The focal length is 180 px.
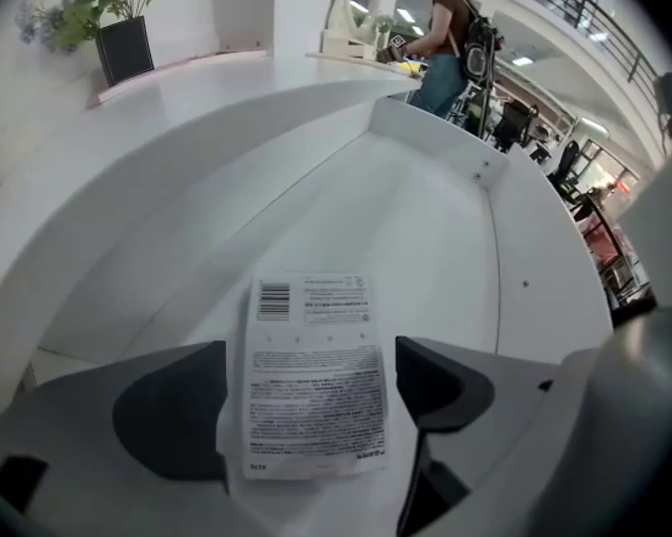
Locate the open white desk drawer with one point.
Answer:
(503, 253)

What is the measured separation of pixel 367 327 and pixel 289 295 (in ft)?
0.20

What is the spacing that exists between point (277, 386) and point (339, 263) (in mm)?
108

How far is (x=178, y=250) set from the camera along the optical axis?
10.8 cm

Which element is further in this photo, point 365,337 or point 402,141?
point 402,141

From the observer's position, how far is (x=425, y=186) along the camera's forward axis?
26.3 centimetres

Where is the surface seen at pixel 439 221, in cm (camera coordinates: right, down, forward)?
(13.6, -5.9, 22.5)

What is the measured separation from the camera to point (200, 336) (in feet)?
0.37

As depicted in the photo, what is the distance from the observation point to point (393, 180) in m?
0.25

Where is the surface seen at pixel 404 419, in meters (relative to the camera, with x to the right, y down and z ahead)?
(0.053, 0.113, 0.115)

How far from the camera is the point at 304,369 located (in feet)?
0.35

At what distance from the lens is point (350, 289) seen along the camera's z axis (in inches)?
5.59

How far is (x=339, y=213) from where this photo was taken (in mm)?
198

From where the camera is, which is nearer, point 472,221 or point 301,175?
point 301,175

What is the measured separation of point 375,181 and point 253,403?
273mm

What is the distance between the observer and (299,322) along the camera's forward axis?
12.1cm

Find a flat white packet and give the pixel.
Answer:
[315,371]

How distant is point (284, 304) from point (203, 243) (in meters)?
0.09

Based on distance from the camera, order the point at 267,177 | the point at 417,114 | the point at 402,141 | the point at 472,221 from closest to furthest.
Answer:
the point at 267,177 → the point at 472,221 → the point at 417,114 → the point at 402,141
